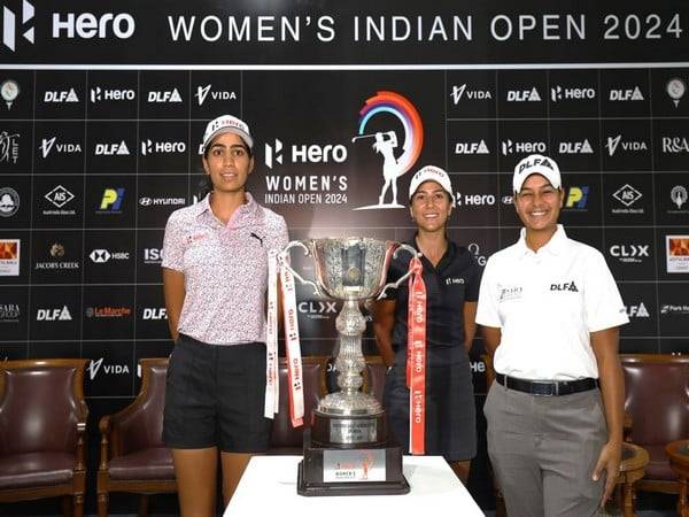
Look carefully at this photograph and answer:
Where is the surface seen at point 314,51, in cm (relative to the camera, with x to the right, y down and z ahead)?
(-18, -126, 379)

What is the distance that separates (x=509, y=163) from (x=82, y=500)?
2.92 metres

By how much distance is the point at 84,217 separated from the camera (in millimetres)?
3711

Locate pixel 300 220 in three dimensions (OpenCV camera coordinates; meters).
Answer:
(-0.27, -0.23, 3.76)

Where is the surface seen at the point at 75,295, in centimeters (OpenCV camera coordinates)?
(-158, 22, 368)

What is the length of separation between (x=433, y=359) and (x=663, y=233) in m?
2.29

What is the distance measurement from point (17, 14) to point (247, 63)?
55.9 inches

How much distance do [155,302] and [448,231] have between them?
5.87ft

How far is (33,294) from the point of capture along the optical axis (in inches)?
145

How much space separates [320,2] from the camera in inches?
150

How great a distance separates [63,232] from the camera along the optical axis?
370 centimetres

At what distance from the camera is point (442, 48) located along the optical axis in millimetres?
3805

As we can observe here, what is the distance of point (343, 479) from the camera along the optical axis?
4.40 feet

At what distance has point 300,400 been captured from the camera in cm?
158

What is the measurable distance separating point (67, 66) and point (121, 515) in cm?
266

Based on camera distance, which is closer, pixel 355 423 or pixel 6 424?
pixel 355 423

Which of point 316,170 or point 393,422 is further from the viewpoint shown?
point 316,170

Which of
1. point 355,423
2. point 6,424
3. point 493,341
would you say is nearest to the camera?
point 355,423

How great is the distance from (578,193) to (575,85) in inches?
26.0

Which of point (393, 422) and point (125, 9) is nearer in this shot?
point (393, 422)

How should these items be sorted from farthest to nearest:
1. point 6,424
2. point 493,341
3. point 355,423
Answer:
point 6,424
point 493,341
point 355,423

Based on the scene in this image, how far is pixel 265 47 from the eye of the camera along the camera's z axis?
12.4ft

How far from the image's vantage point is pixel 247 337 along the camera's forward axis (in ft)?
6.34
